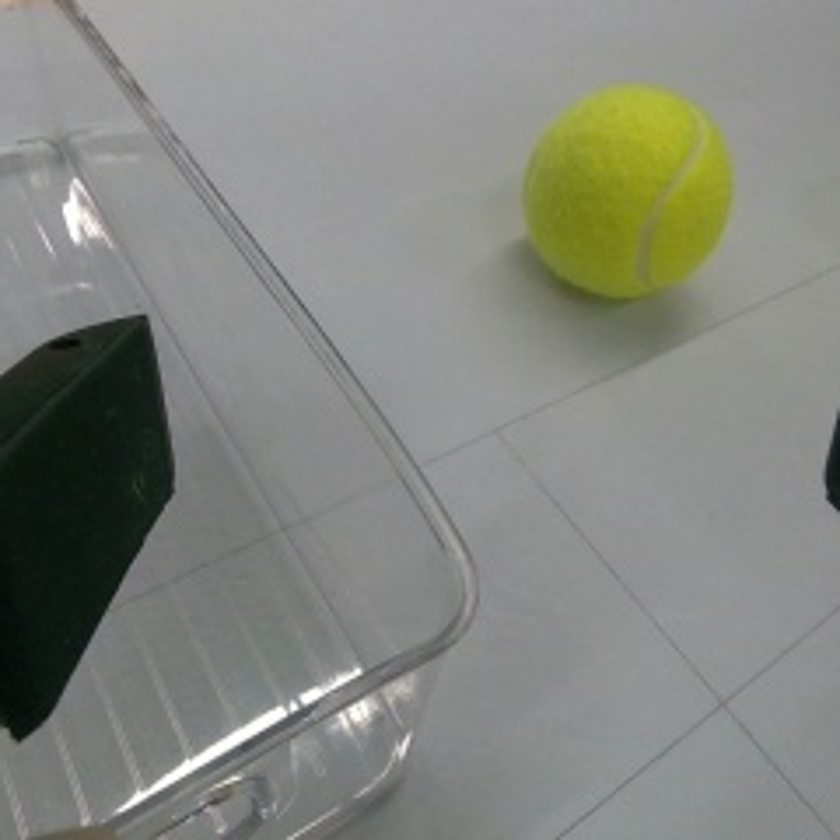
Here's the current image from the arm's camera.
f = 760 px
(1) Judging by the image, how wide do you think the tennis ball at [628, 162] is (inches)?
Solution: 2.4
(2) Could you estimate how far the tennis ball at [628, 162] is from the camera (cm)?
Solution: 21.6
